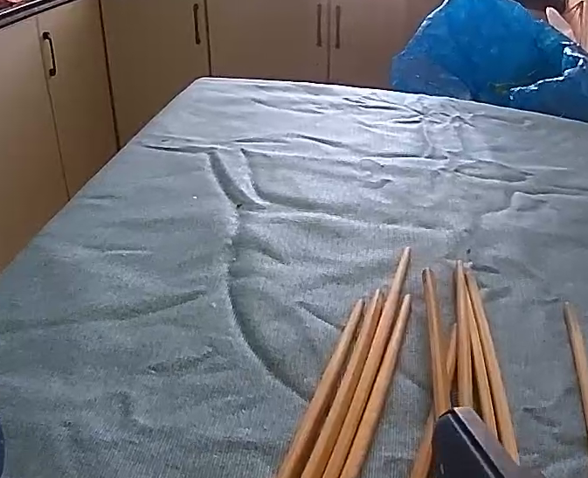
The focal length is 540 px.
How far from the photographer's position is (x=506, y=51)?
86.0 centimetres

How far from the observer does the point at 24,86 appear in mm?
1213

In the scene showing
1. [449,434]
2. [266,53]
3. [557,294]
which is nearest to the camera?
[449,434]

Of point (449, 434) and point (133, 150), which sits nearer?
point (449, 434)

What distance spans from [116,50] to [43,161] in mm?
503

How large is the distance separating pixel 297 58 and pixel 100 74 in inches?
25.11

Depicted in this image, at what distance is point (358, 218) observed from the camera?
0.40 m

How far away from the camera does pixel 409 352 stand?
0.941 feet

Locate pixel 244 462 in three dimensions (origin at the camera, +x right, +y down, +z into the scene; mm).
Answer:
(-20, 98, 220)

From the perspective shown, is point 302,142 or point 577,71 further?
point 577,71

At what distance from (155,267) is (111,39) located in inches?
59.66

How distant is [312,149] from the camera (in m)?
0.50

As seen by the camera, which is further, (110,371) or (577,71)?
(577,71)

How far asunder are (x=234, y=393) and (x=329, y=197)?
0.21 metres

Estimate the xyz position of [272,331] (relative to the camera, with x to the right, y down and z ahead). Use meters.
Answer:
(-0.012, 0.051, 0.292)

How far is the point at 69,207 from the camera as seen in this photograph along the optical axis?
39.5 cm

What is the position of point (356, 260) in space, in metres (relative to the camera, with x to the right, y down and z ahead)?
(0.042, 0.014, 0.355)

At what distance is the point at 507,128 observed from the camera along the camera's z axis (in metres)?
0.58

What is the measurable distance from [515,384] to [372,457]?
0.10 meters

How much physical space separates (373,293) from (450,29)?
2.213 feet

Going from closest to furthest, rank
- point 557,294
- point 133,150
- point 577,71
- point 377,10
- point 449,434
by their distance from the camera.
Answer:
point 449,434, point 557,294, point 133,150, point 577,71, point 377,10

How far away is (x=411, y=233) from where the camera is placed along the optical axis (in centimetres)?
38.5

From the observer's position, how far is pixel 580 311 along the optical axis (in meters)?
0.32
